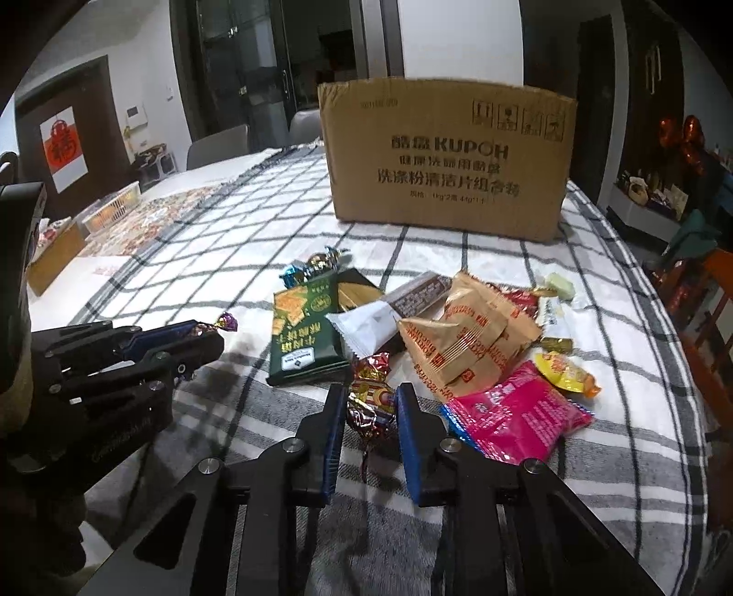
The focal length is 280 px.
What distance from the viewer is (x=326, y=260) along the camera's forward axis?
8.86 inches

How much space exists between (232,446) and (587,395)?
0.663 feet

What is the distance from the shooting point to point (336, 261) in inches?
9.34

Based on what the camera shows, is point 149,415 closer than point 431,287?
Yes

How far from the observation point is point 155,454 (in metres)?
0.127

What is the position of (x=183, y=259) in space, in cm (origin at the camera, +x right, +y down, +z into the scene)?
(-23.7, -7.2, 29.5)

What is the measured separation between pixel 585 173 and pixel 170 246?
3389 millimetres

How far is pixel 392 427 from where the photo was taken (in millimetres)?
125

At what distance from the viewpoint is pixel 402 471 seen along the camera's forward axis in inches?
4.79

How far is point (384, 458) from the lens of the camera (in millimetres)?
127

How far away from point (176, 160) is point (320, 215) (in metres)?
2.302

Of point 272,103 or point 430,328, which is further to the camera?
point 272,103

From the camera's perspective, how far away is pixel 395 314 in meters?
0.158

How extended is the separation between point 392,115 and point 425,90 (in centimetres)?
3.7

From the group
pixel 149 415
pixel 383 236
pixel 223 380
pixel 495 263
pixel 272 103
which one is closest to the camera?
pixel 149 415

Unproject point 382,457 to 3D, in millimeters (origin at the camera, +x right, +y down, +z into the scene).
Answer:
(6, 70, 127)

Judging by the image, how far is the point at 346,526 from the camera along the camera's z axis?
0.104 metres
